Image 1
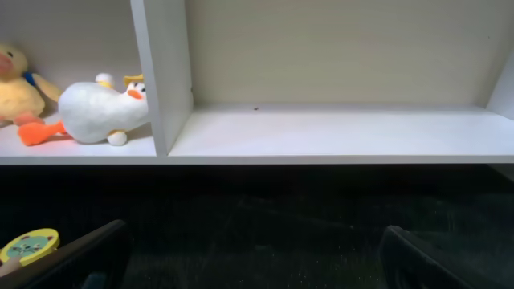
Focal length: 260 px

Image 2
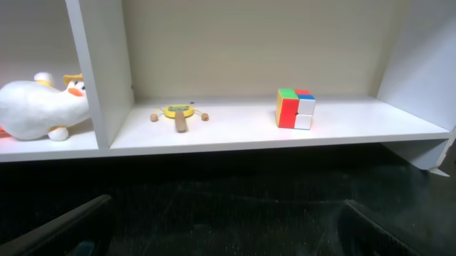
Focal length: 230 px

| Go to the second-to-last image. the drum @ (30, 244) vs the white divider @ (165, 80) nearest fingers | white divider |
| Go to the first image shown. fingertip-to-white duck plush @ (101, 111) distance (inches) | 11.5 |
